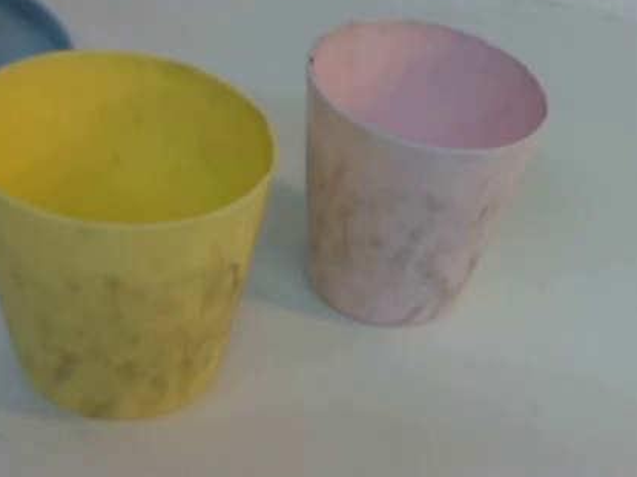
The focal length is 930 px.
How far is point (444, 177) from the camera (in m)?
0.316
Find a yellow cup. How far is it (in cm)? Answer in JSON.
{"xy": [115, 230], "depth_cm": 24.4}
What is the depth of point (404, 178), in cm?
31.7
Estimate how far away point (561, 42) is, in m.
0.628
